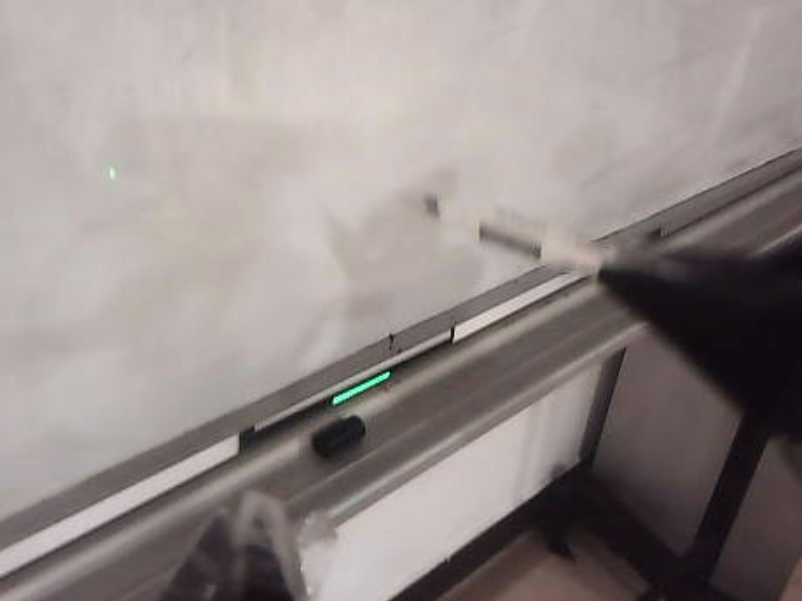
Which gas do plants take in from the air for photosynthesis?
Carbon dioxide
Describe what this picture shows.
A dark gripper holds a marker in front of a smudged whiteboard, with a small black object and a bright green strip at the grey ledge below.
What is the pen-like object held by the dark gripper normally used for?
Writing or drawing
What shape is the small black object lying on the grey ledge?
It is a short cylinder.
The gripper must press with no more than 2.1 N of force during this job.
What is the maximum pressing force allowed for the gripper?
The maximum pressing force is 2.1 N.
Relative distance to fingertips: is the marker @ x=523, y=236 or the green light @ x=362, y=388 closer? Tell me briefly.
the marker
